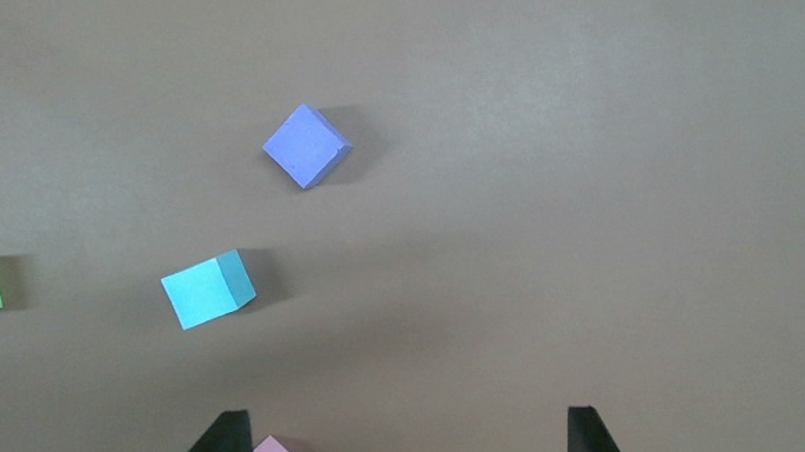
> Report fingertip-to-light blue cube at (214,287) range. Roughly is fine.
443mm
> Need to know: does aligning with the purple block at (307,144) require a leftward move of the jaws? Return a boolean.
true
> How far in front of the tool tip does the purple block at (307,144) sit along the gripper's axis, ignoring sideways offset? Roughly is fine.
386mm
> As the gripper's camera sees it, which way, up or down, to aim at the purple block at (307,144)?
up
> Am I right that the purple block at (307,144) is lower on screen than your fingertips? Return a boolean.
false
